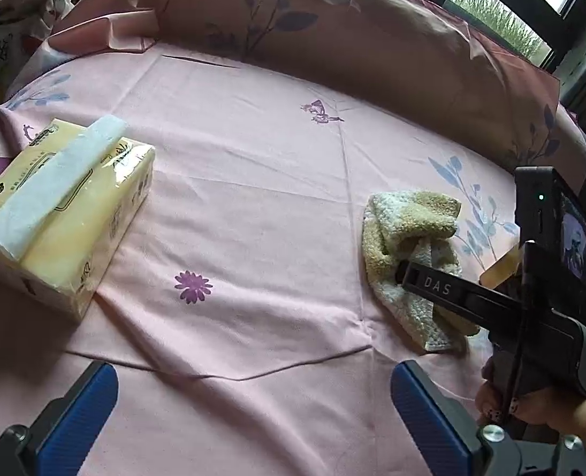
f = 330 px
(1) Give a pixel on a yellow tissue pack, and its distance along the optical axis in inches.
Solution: (59, 209), 5.6 inches
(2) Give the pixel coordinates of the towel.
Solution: (412, 236)
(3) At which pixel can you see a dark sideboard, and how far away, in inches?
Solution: I can't spot any dark sideboard.
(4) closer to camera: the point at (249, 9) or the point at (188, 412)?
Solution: Closer: the point at (188, 412)
